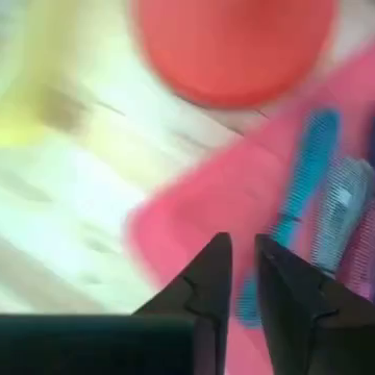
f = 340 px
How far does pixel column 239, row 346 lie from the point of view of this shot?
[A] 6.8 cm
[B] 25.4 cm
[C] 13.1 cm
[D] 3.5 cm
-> B
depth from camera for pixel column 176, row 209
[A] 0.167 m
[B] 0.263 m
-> B
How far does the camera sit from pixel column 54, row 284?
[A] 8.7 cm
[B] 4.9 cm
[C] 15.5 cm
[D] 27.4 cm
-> D
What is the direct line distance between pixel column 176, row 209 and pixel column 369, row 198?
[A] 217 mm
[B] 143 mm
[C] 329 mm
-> B
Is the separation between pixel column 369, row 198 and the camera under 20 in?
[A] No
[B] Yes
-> B
